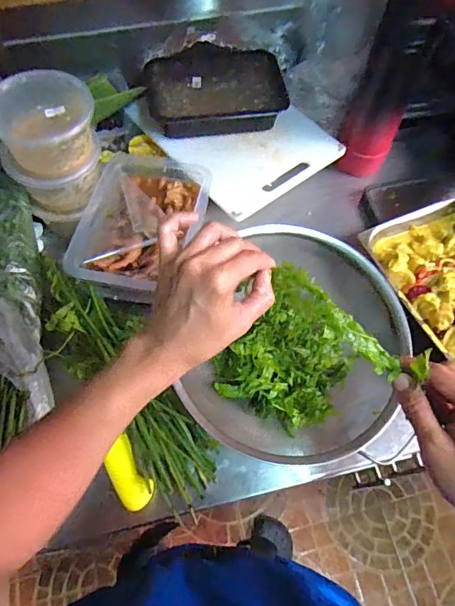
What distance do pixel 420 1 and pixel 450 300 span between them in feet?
1.117

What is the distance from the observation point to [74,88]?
0.497 metres

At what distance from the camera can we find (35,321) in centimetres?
46.9

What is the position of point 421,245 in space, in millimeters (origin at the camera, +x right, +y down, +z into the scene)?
(262, -78, 579)

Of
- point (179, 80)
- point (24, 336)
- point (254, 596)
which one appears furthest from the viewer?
point (179, 80)

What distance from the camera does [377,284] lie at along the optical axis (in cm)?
50.6

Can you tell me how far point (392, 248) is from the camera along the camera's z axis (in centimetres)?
57.3

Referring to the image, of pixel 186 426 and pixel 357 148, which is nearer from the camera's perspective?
pixel 186 426

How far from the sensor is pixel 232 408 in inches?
18.87

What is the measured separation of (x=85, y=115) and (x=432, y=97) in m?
0.501

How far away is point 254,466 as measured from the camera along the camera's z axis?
482 mm

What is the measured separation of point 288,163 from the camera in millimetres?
621

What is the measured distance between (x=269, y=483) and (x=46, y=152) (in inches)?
18.43

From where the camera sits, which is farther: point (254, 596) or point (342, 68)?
point (342, 68)

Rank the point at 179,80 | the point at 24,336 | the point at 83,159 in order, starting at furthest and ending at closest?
1. the point at 179,80
2. the point at 83,159
3. the point at 24,336

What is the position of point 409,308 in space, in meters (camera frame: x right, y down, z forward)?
(0.221, 0.007, 0.521)

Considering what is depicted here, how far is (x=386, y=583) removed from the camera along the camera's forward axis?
1.132 m

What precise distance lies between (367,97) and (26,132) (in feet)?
1.434

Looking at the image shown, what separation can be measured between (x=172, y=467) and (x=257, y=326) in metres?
0.176

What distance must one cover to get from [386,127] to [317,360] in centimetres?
36.0

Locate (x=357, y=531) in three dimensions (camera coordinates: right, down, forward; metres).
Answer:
(0.356, 0.629, 1.176)

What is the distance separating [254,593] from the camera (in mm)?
309

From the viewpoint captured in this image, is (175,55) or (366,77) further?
(175,55)
